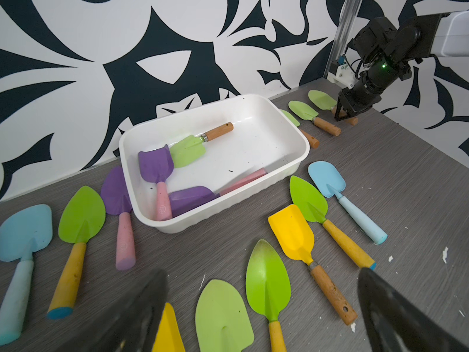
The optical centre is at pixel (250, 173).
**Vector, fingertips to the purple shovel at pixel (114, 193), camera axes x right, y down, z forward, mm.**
(-290, -4, 299)

